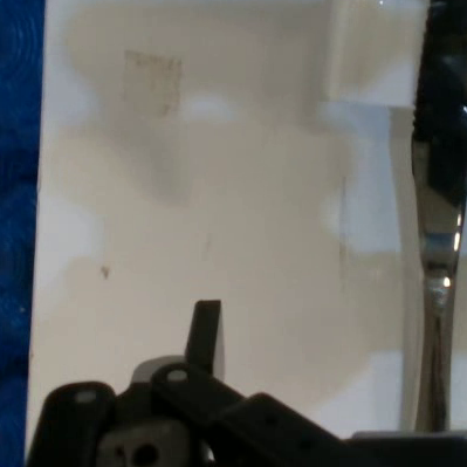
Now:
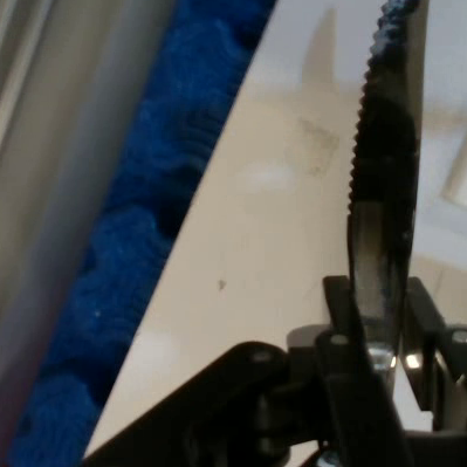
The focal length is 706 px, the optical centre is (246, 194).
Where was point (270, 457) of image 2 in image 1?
out of view
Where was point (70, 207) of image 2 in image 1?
out of view
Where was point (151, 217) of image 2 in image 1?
hidden
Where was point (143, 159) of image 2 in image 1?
[13, 130]
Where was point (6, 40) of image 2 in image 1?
out of view
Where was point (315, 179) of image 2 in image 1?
[169, 119]
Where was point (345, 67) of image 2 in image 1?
out of view
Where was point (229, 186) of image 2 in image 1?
[73, 156]
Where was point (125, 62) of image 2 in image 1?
out of view
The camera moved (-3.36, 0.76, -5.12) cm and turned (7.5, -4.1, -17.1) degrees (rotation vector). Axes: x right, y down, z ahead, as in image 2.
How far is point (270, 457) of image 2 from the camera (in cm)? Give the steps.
Same point in image 1: out of view, so can't triangulate
Depth by eye ~ 13.3 cm
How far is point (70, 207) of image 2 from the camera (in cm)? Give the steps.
Same point in image 1: out of view, so can't triangulate
Depth by eye ~ 55.4 cm
